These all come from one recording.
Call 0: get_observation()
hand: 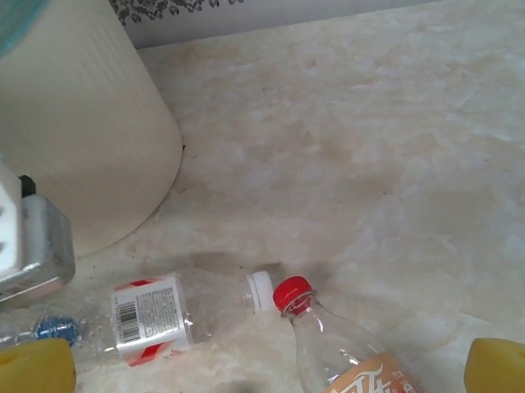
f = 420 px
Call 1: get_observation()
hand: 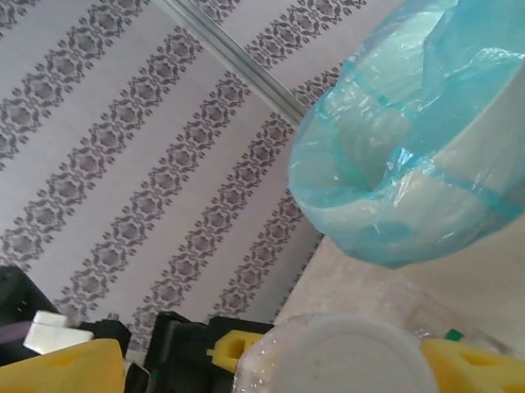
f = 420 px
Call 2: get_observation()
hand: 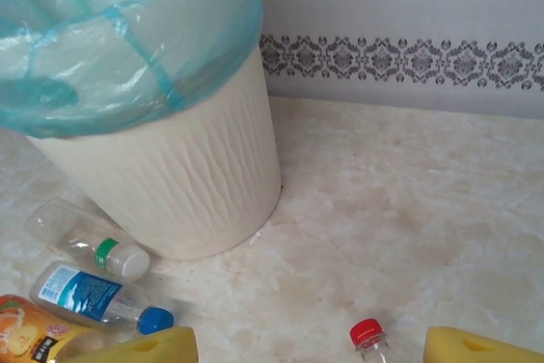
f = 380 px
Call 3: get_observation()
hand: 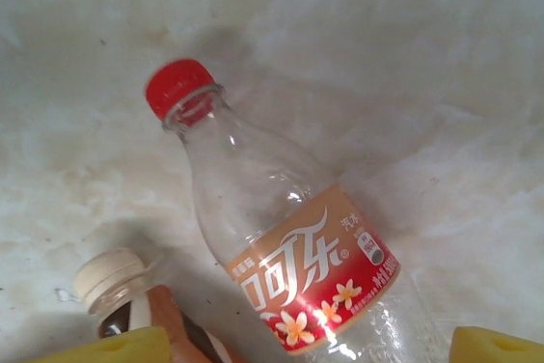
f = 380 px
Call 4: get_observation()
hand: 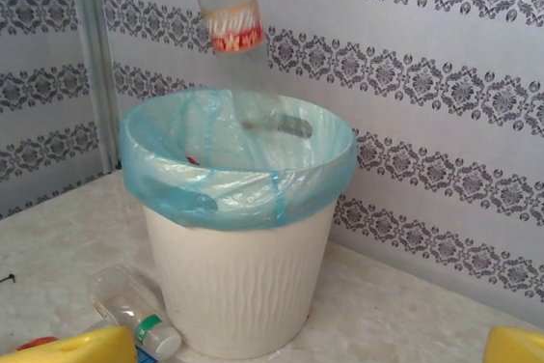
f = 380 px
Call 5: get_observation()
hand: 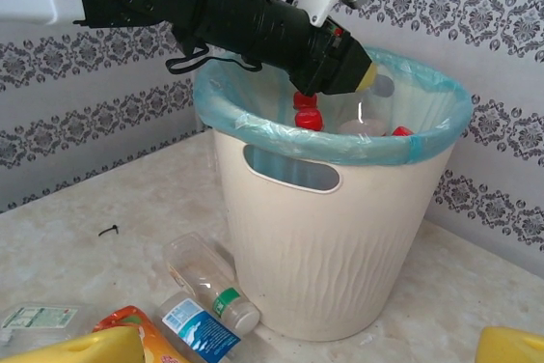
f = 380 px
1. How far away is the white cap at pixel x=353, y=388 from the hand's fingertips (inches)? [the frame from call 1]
~1.2 inches
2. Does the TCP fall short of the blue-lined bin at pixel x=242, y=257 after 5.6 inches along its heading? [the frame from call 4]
yes
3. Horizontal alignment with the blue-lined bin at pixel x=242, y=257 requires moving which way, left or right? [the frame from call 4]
left
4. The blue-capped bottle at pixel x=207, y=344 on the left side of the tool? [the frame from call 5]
yes
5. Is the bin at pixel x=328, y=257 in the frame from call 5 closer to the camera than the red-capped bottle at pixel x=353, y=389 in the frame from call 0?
no
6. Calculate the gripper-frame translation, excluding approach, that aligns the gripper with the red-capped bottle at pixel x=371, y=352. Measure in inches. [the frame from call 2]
2.4 inches right, 8.4 inches down
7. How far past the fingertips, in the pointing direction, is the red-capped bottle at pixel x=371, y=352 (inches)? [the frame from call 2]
~7.6 inches
